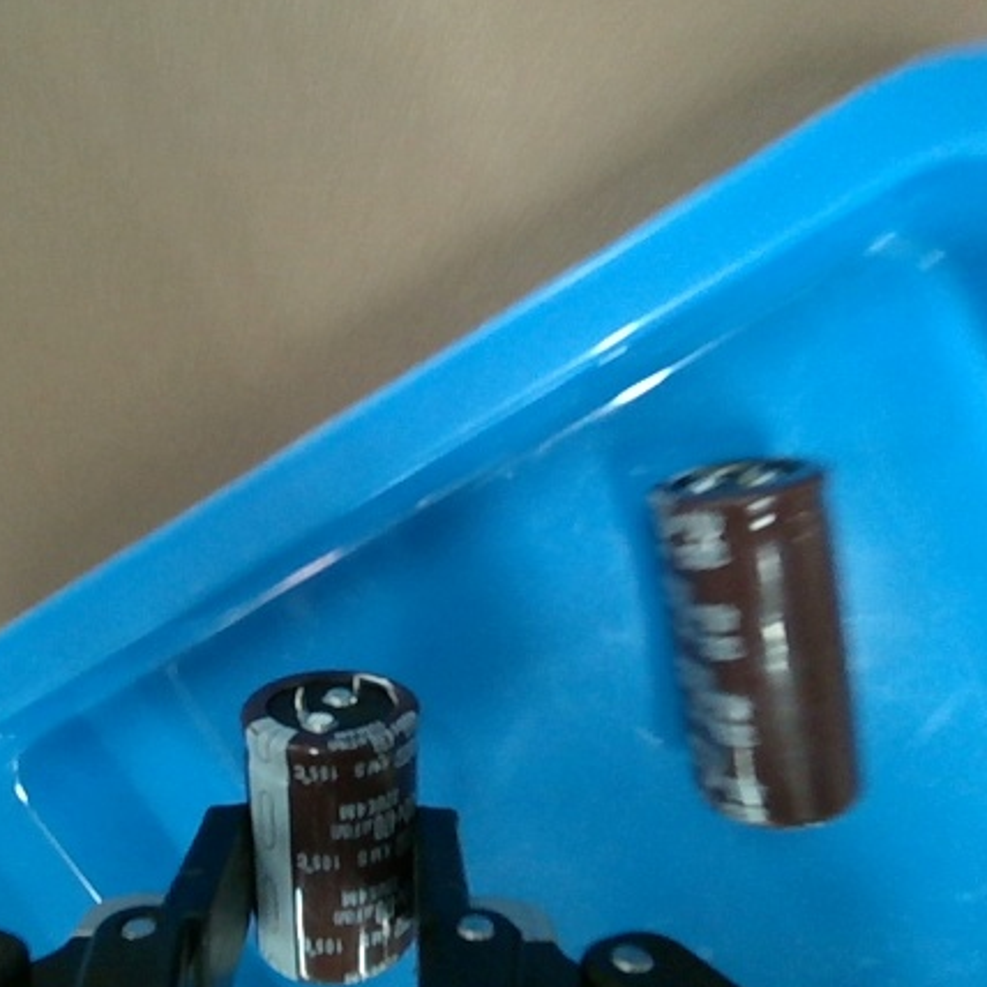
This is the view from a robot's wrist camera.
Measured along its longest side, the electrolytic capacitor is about 2.0in.
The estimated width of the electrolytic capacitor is 1.0in.
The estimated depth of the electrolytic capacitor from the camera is 5.3in.
